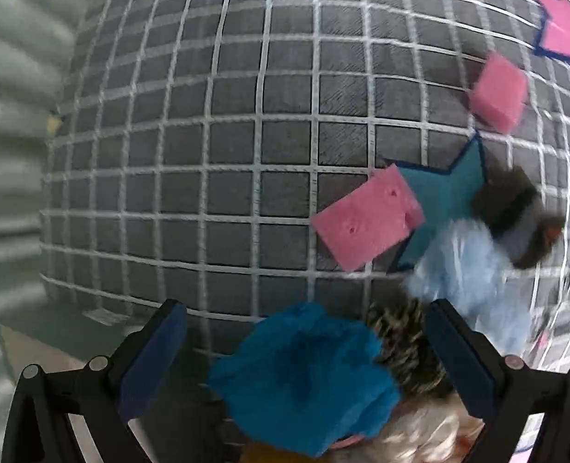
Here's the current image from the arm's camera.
[INFO] pixel [345, 5] distance from lens: 0.175 metres
[INFO] pixel [287, 179] distance to camera: 0.195 metres
[INFO] spatial distance pixel [166, 211] to pixel [147, 88]: 0.113 metres
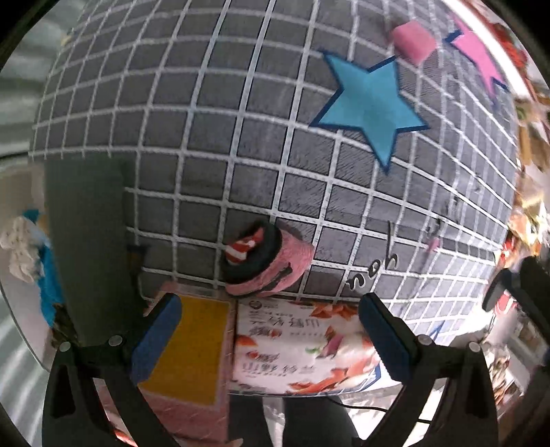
[INFO] pixel [277, 303] distance from lens: 0.191 metres
[INFO] pixel [290, 304] distance to camera: 0.194 metres
[INFO] spatial distance pixel [408, 106] to pixel [241, 280]: 0.227 metres
